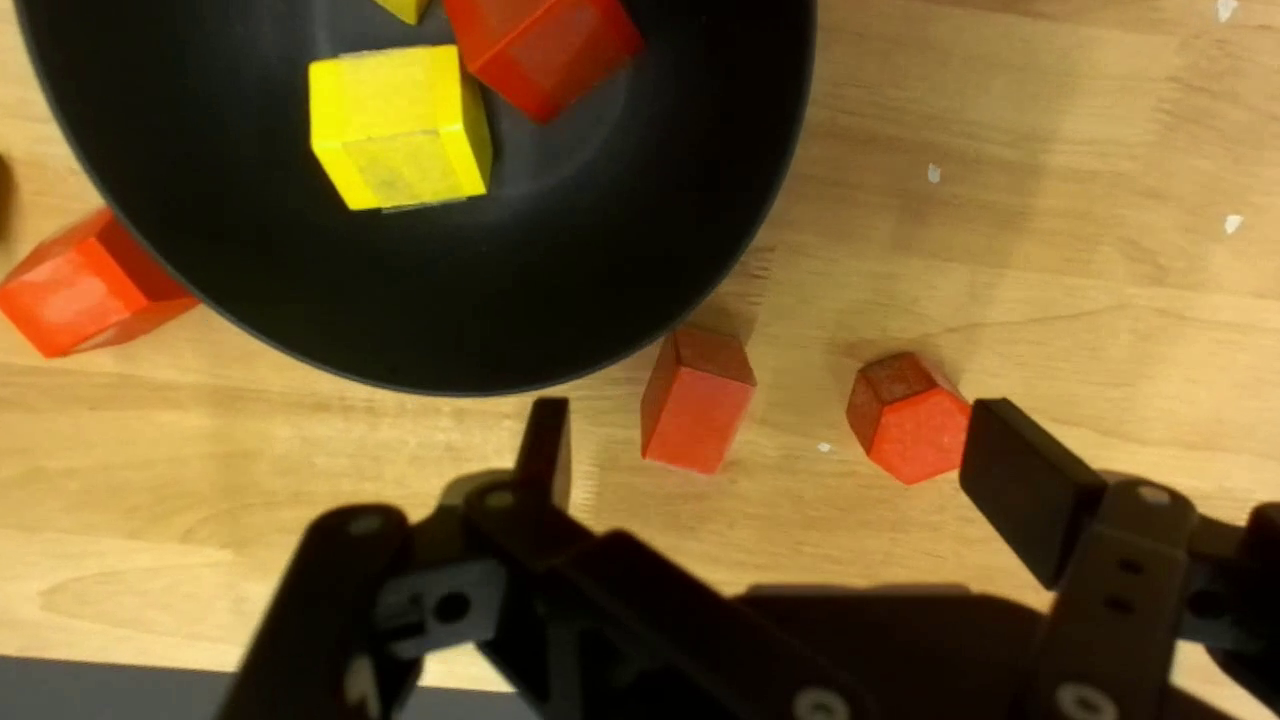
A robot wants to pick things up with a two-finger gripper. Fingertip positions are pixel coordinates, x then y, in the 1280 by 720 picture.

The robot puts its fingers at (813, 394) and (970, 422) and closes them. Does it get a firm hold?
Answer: Yes

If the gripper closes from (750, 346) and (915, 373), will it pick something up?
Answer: No

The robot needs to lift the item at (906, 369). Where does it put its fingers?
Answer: [[870, 499], [916, 298]]

